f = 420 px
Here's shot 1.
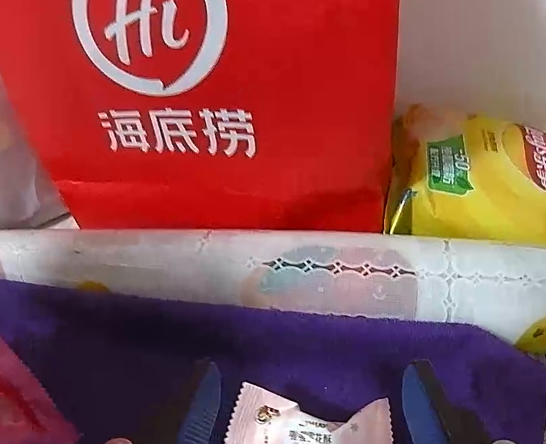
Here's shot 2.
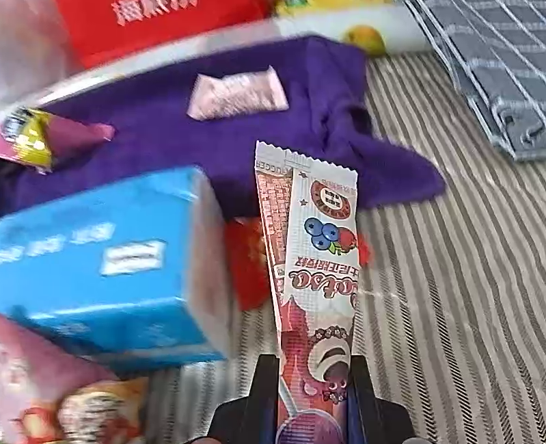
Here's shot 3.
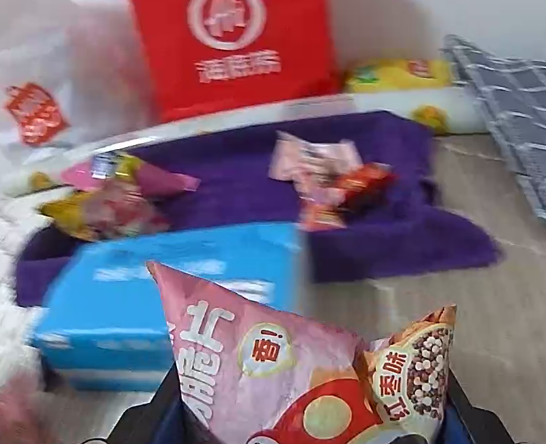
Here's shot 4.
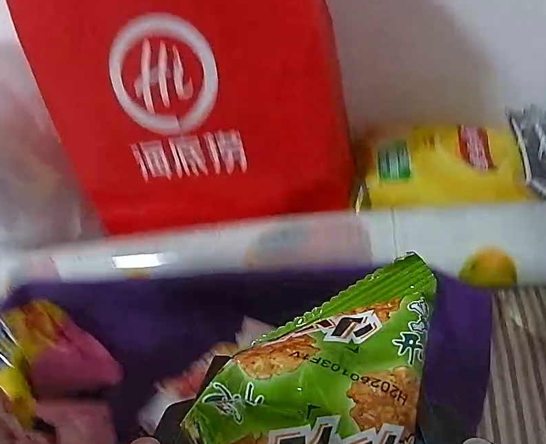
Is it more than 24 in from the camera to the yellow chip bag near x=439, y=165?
nope
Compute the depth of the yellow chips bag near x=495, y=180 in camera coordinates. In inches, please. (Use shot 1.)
9.0 in
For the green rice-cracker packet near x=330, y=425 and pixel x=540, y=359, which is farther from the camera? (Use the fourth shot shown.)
pixel x=540, y=359
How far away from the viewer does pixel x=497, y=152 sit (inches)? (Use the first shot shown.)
9.5 in
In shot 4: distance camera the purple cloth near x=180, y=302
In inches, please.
11.2 in
